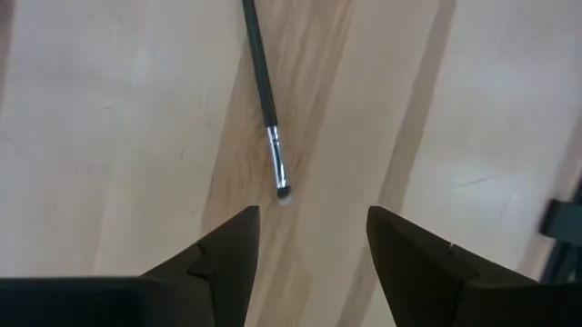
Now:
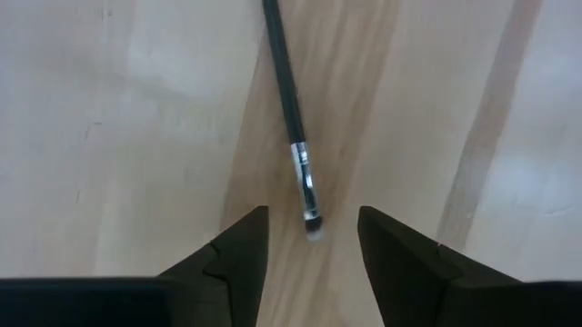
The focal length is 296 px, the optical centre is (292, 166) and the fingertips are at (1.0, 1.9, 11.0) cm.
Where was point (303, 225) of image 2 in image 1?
[275, 192]
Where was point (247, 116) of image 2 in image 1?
[231, 106]
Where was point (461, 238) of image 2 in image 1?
[397, 204]
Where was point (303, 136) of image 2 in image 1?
[275, 121]
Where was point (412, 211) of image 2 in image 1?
[360, 182]
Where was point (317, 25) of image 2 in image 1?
[287, 36]
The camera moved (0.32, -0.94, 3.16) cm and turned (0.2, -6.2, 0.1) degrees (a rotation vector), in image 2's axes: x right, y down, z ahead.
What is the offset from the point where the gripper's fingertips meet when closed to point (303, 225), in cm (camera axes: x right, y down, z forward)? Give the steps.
Same point in image 1: (275, 192)
Lens distortion: small
With the camera's turn undone = (275, 192) rotated by (-0.2, 6.2, -0.1) degrees = (307, 193)
Disparity in y = 193 − 225 = -32 px
Pixels from centre = 193 − 166 = 27 px
Depth = (focal length × move down − pixels from centre × move ahead) ÷ disparity = (296 × (-0.94) − 27 × 3.16) ÷ (-32) = (-278.24 − 85.32) ÷ (-32) = -363.56 ÷ (-32) = 11.4 cm
Right of the camera = (x − centre x) × depth ÷ focal length = (303 − 292) × 11.4 ÷ 296 = 0.4 cm
Down from the camera = (y − centre y) × depth ÷ focal length = (225 − 166) × 11.4 ÷ 296 = 2.3 cm
From the fingertips = (right, down, depth) − fingertips = (0.4, 2.3, 11.4) − (1.0, 1.9, 11.0) = (-0.6, 0.4, 0.4) cm
If I closed now, would that point be between the fingertips? yes
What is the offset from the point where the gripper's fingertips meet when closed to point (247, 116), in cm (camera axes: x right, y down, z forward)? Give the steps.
Same point in image 1: (231, 106)
Lens distortion: small, but there's too little parallax to triangulate reliably
Depth by eye ≈ 11.0 cm
Right of the camera = (x − centre x) × depth ÷ focal length = (247 − 292) × 11.0 ÷ 296 = -1.7 cm
Down from the camera = (y − centre y) × depth ÷ focal length = (116 − 166) × 11.0 ÷ 296 = -1.9 cm
From the fingertips = (right, down, depth) − fingertips = (-1.7, -1.9, 11.0) − (1.0, 1.9, 11.0) = (-2.7, -3.8, 0.0) cm
If I closed now, would that point be between the fingertips? no
